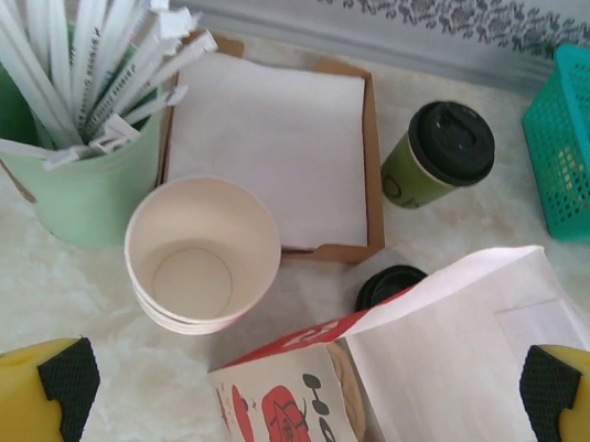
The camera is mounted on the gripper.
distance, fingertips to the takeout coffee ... 0.324m
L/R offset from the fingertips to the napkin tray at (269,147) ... 0.040m to the left
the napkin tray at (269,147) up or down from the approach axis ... down
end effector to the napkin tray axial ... 0.348m
